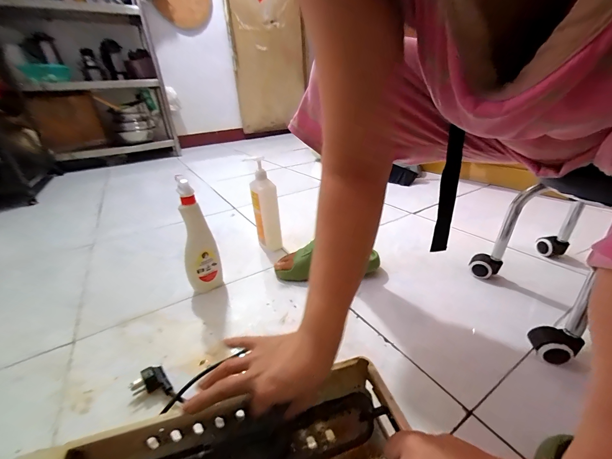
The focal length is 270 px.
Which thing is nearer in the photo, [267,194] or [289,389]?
[289,389]

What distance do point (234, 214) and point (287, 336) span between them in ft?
2.576

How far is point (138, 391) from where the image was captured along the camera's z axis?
1.346ft

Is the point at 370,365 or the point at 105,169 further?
the point at 105,169

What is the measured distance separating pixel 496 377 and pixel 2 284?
4.147 feet

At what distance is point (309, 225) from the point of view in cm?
116.2

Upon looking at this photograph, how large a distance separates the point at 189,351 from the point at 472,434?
0.449 metres

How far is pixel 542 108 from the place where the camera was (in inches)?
7.04

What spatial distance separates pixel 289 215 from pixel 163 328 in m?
0.692

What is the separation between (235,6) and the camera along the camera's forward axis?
223.4 cm

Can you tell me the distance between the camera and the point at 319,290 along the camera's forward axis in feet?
1.041

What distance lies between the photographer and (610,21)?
13.4 cm

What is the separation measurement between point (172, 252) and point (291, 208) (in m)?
0.484

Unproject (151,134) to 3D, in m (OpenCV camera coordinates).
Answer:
(-1.236, -0.763, 2.169)

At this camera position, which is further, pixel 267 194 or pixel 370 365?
pixel 267 194

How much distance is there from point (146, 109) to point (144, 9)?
2.156 ft

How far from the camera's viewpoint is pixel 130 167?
6.205 feet

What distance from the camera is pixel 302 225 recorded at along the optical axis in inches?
45.60

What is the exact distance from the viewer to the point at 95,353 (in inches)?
19.26

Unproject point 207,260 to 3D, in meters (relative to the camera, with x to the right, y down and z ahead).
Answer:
(-0.221, 0.070, 0.610)

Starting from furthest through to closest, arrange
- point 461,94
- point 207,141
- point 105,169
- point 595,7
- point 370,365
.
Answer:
point 207,141, point 105,169, point 370,365, point 461,94, point 595,7

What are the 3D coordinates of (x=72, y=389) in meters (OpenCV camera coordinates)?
(-0.368, 0.253, 0.427)

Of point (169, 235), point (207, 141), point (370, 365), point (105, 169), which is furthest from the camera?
point (207, 141)
